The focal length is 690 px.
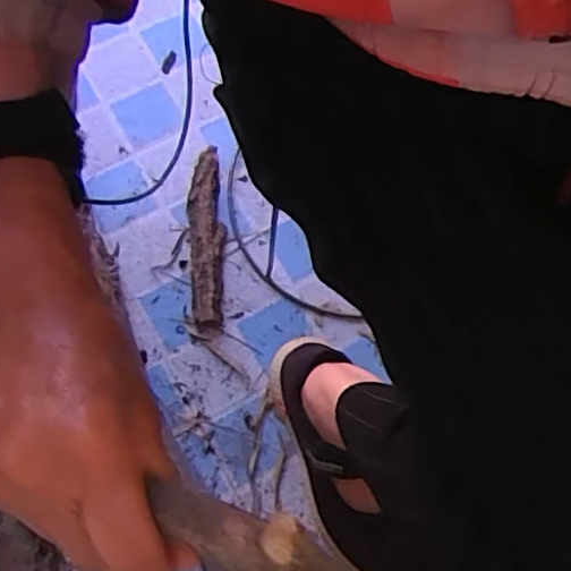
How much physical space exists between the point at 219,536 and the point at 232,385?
48.1 centimetres

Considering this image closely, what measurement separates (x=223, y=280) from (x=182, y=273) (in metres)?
0.044

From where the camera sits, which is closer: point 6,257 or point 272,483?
point 6,257

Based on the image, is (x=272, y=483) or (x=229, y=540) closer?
(x=229, y=540)

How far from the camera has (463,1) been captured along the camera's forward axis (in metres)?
0.250

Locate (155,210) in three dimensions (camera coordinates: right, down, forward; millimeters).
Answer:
(-142, -82, 758)

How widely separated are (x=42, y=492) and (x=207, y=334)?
478 mm

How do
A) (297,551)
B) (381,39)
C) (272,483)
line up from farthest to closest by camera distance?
(272,483) > (381,39) > (297,551)

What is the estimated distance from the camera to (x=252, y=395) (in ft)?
2.275

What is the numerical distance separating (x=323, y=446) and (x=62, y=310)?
383 mm

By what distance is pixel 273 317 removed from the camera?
0.722 m

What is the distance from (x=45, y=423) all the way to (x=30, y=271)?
0.226ft

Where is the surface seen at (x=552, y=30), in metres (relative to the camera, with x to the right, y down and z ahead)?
(0.097, -0.093, 0.251)

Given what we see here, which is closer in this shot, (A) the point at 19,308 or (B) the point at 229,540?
(B) the point at 229,540

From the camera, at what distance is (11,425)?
23.3cm

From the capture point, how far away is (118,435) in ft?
0.770

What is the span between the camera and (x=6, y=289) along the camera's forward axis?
26.7cm

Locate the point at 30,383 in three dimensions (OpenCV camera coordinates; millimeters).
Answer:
(-89, 34, 241)

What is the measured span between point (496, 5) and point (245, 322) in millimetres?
502

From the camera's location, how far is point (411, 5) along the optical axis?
25.5cm

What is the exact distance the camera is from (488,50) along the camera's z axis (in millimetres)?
280

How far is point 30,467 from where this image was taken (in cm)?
22.1

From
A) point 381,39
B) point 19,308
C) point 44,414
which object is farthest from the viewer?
point 381,39
